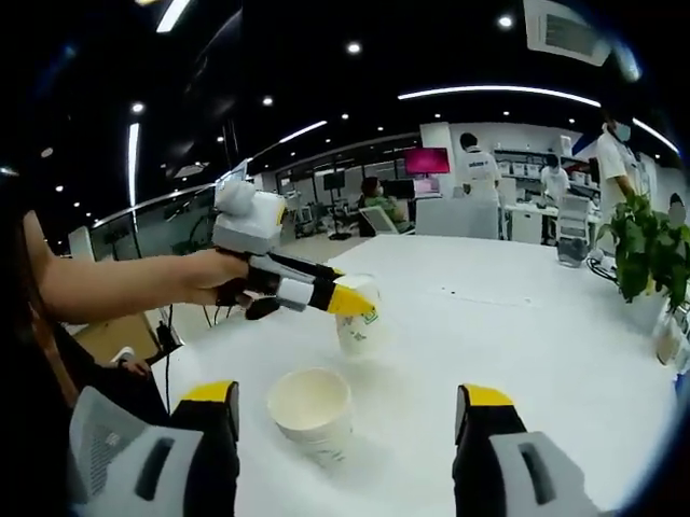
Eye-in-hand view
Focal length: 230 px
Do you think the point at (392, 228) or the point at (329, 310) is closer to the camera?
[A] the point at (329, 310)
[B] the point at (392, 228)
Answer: [A] the point at (329, 310)
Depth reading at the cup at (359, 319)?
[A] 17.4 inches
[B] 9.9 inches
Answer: [B] 9.9 inches
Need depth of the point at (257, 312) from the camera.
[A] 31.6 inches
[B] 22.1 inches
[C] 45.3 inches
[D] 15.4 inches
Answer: [B] 22.1 inches
